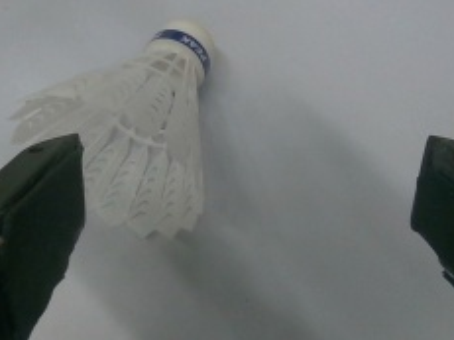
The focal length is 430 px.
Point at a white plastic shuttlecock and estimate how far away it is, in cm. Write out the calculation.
Location: (146, 189)
Opposite edges: (12, 118), (196, 130)
Apparent span = √((196 - 12)² + (130 - 118)²) = 184 px
Physical span ≈ 7.2 cm
Depth = focal length · physical span / apparent span = 430 · 7.2 / 184 = 16.8 cm
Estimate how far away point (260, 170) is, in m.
0.169
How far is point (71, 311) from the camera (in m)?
0.144
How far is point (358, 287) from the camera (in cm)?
15.5
